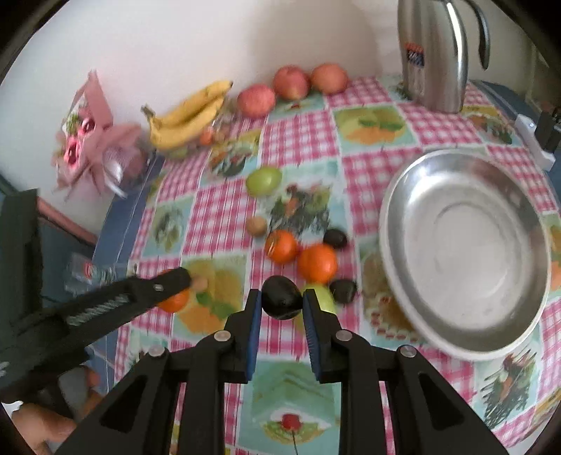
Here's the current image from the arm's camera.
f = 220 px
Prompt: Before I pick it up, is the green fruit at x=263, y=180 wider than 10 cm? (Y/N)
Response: N

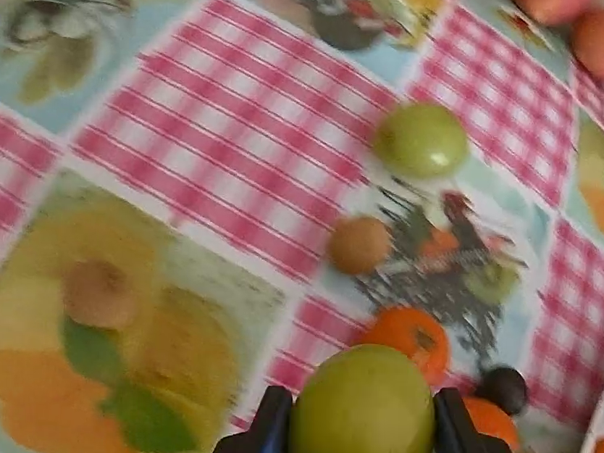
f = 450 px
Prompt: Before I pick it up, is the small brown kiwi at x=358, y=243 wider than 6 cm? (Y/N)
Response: N

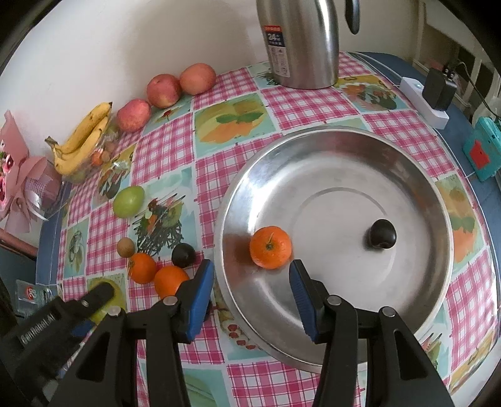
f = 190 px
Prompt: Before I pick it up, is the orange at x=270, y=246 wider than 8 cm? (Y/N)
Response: N

